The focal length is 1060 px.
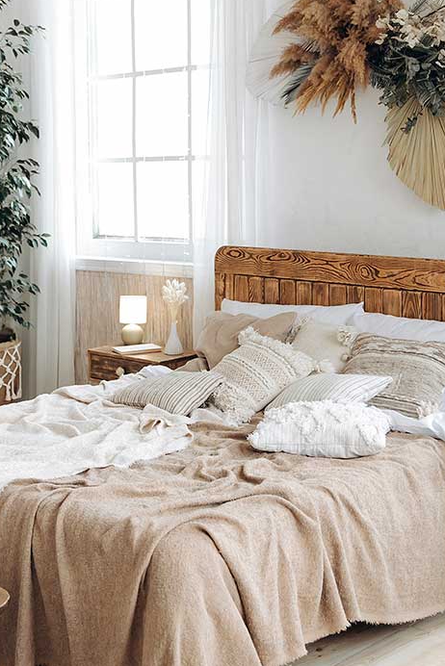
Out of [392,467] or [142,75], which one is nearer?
[392,467]

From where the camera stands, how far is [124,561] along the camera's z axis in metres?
2.53

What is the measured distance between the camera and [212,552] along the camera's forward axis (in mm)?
2527

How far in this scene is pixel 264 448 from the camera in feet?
10.9

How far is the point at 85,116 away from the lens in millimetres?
5466

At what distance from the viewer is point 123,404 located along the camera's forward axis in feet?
12.6

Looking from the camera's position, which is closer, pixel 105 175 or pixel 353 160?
pixel 353 160

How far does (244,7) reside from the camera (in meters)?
4.55

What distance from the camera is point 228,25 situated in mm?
4595

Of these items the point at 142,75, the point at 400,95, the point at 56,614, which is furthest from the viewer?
the point at 142,75

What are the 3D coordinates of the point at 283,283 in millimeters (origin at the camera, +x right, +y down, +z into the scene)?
(258, -210, 4468)

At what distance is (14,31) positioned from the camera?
5415 millimetres

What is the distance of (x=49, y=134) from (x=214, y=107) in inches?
47.1

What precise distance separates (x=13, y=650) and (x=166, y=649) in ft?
1.96

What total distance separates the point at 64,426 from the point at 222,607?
1.19 m

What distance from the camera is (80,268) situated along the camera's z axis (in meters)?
5.54

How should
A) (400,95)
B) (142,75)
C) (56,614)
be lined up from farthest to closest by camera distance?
(142,75) > (400,95) > (56,614)

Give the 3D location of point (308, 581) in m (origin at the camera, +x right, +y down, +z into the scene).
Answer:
(0.22, 0.63, 2.77)

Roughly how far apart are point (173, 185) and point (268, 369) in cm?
164

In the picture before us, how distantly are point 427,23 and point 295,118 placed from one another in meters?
0.80

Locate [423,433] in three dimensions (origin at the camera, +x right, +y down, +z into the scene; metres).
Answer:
(0.64, 0.32, 3.41)

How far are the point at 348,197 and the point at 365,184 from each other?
0.34 ft

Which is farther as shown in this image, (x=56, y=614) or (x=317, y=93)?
(x=317, y=93)
